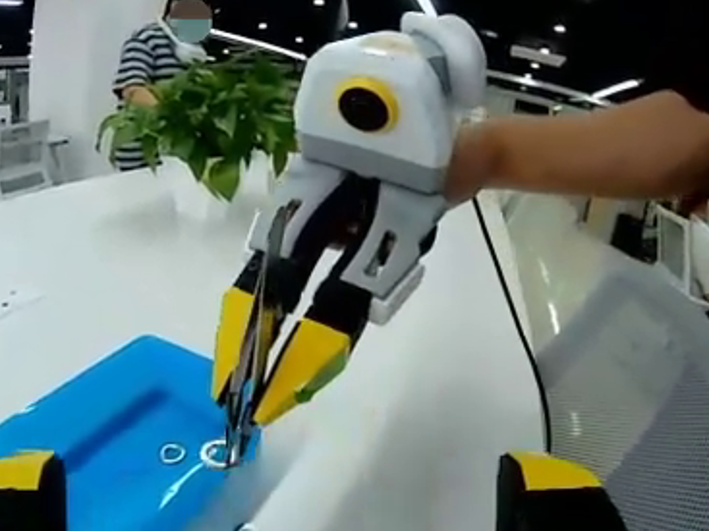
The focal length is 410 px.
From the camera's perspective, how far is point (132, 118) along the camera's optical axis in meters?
0.632

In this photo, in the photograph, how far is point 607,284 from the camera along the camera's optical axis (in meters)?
0.405

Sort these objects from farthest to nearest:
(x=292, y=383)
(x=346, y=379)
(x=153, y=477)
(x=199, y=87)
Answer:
(x=199, y=87) > (x=346, y=379) > (x=153, y=477) > (x=292, y=383)

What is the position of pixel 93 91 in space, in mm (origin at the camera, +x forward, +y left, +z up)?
(2468, 1945, 1388)

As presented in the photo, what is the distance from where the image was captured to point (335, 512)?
23.0 cm

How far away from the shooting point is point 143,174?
45.63 inches

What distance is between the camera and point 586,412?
0.352m

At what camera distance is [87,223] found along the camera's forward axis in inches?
26.34

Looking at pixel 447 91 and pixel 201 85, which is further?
pixel 201 85

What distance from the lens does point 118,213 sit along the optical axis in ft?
2.445

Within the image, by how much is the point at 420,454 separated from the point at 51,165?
3.154m

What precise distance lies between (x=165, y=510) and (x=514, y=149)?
0.299 m

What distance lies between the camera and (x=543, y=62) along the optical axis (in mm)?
4847

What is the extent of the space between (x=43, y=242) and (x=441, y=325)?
652 millimetres

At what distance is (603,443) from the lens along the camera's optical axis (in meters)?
0.307

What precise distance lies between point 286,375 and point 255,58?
715mm

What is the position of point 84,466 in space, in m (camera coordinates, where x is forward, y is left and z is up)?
(0.208, 0.178, -0.139)

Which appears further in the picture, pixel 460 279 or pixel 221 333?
pixel 460 279

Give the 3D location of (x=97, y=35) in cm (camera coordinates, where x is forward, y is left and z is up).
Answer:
(233.1, 189.2, 184.1)

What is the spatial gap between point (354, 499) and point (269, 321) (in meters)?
0.157

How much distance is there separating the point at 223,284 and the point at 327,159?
36.3 centimetres

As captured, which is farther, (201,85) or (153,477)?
(201,85)

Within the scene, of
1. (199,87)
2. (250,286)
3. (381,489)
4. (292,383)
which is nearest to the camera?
(292,383)
